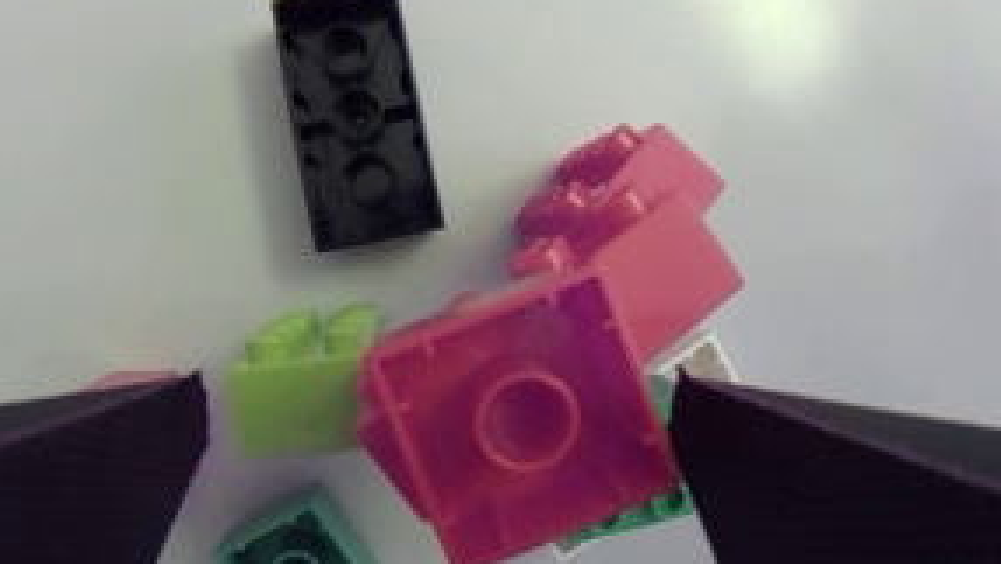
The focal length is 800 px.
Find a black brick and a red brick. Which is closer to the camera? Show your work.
Black brick: at (358, 117), depth ≈ 19.4 cm
Red brick: at (523, 422), depth ≈ 9.7 cm
Comparison: 9.7 < 19.4
Closer: red brick
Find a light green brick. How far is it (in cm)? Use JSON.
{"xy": [295, 376], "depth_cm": 14.7}
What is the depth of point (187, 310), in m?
0.21
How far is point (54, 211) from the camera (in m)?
0.21
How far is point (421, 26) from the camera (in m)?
0.21
